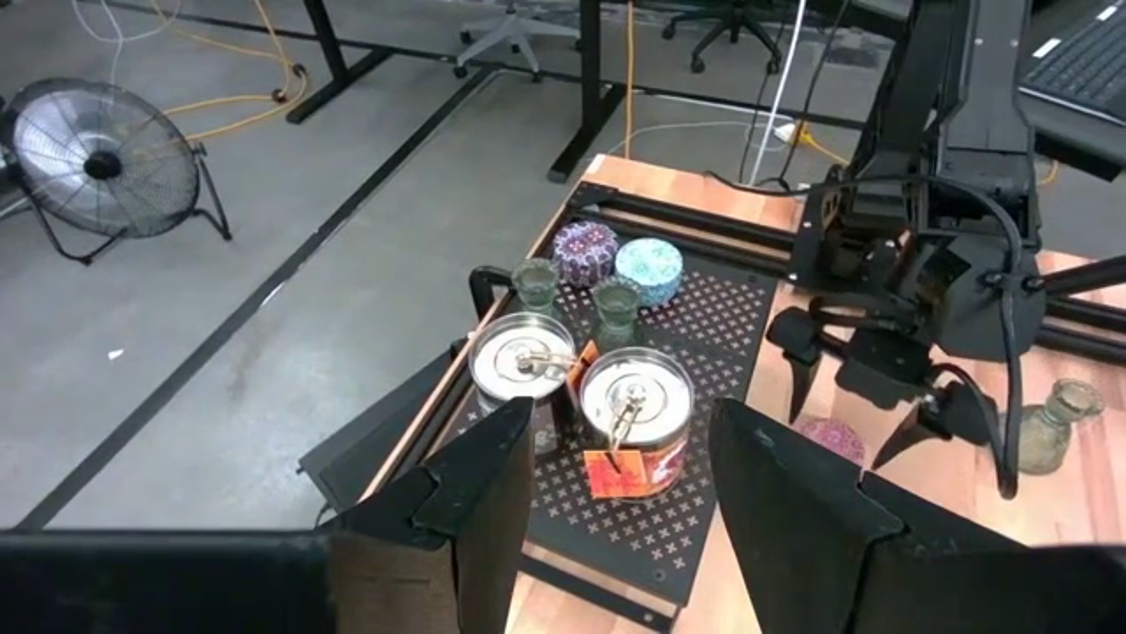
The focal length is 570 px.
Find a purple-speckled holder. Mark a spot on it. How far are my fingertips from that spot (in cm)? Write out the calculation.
Where the fingertips would meet: at (621, 422), depth ~ 11.0 cm
Purple-speckled holder: at (584, 245), depth ~ 54.4 cm
Forward = object depth - fingertip depth = 54.4 - 11.0 = 43.4 cm
Right of the fingertips ~ 0.6 cm
Down from the fingertips ~ -9.2 cm
Total distance = sqrt(forward**2 + right**2 + down**2) = sqrt(43.4**2 + 0.6**2 + (-9.2)**2) = 44.4 cm
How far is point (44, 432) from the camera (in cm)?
159.9
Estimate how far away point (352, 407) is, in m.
1.619
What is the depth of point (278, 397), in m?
1.648
